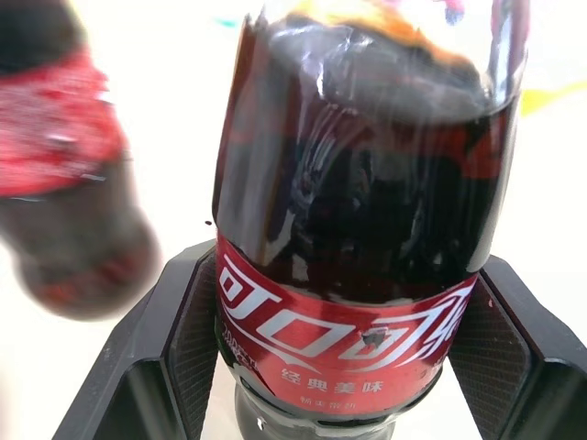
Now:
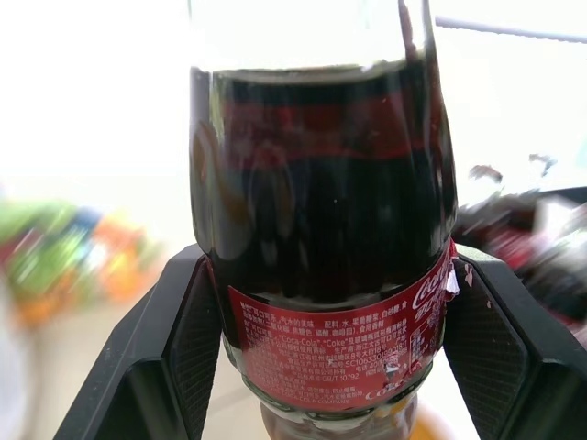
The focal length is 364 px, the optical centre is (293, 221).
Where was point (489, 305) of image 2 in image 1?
on the gripper
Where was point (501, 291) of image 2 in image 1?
on the gripper
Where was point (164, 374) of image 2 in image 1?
on the gripper
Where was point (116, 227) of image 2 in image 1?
out of view
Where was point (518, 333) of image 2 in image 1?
on the gripper
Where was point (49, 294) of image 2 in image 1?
out of view
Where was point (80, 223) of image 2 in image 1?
out of view
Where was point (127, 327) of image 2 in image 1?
on the gripper
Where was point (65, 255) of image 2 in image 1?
out of view
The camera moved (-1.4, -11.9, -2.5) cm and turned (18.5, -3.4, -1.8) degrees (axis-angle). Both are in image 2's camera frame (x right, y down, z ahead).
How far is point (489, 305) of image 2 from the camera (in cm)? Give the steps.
Match in image 1: it moves with the camera, so can't triangulate
Depth ≈ 6.9 cm
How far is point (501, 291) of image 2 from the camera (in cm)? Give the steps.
Match in image 1: it moves with the camera, so can't triangulate
Depth ≈ 7.0 cm
